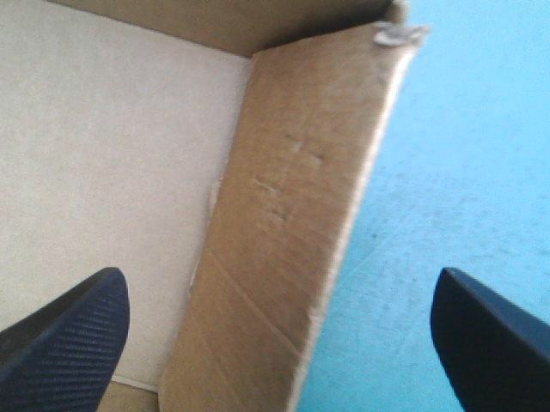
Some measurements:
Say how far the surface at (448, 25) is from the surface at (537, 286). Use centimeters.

14.4

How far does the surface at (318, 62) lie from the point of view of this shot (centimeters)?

14.6

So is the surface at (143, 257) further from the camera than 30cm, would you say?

No

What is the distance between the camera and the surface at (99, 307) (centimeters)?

10.3

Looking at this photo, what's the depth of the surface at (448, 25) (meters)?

0.216

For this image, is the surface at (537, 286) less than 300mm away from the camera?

Yes

